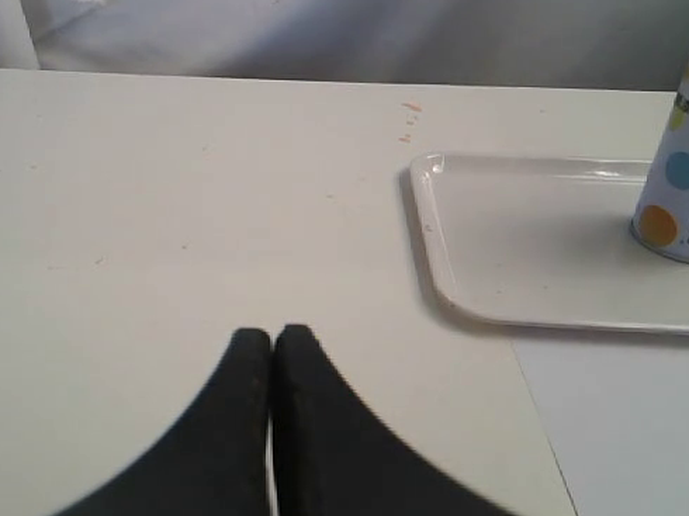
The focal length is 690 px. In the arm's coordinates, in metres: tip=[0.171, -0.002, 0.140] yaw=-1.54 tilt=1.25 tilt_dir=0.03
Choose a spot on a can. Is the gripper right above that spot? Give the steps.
Can: at (678, 211)
Where the gripper would land: below the image
Error right in the image ≈ 0.263 m
Error up in the image ≈ 0.278 m
Image right, in the arm's axes = (cos(yaw), sin(yaw)) = (cos(-1.54), sin(-1.54)) = (0.031, -1.000)
Image up, in the arm's axes = (-sin(yaw), cos(yaw)) = (1.000, 0.031)
Move = error right × image right + error up × image up = 0.263 × (0.031, -1.000) + 0.278 × (1.000, 0.031) = (0.286, -0.254) m
New position = tip + move = (0.171, -0.002) + (0.286, -0.254) = (0.457, -0.256) m
Length of the move = √(0.286² + (-0.254)²) = 0.383 m
Lined up (within 0.02 m)? 0.383 ≥ 0.02, so no
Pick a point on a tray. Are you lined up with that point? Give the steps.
Tray: at (530, 246)
Where the gripper would land: below the image
Error right in the image ≈ 0.179 m
Error up in the image ≈ 0.281 m
Image right, in the arm's axes = (cos(yaw), sin(yaw)) = (cos(-1.54), sin(-1.54)) = (0.031, -1.000)
Image up, in the arm's axes = (-sin(yaw), cos(yaw)) = (1.000, 0.031)
Move = error right × image right + error up × image up = 0.179 × (0.031, -1.000) + 0.281 × (1.000, 0.031) = (0.287, -0.170) m
New position = tip + move = (0.171, -0.002) + (0.287, -0.170) = (0.458, -0.172) m
Length of the move = √(0.287² + (-0.170)²) = 0.334 m
Lined up (within 0.02 m)? 0.334 ≥ 0.02, so no
